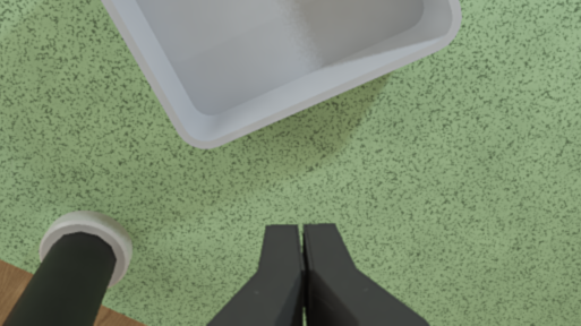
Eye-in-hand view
Operator: In a straight line, how far is the bin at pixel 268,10 from the fingertips in cm? Return JSON.
Robot: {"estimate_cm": 30.8}
Operator: By how much should the gripper move forward to bring its tips level with the spot at pixel 121,246 in cm? Return JSON.
Robot: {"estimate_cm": 28.3}
Operator: Relative to my gripper, is the spot at pixel 121,246 on the left or the right? Return JSON.
Robot: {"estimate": "left"}
Operator: Determine the axial distance between the fingertips and the spot at pixel 164,147. (Unit: cm) Return JSON.
Robot: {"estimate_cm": 30.6}
